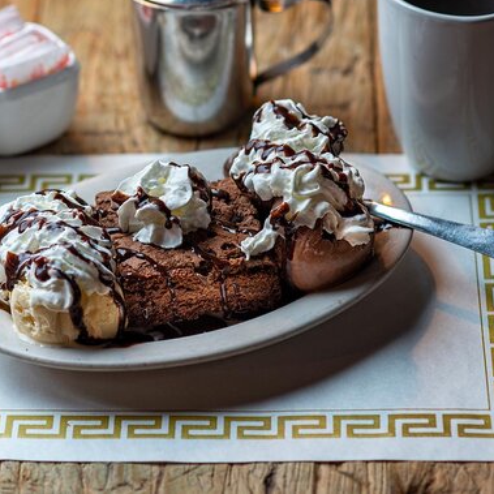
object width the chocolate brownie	81 millimetres
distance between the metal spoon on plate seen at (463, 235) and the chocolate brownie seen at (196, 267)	142 millimetres
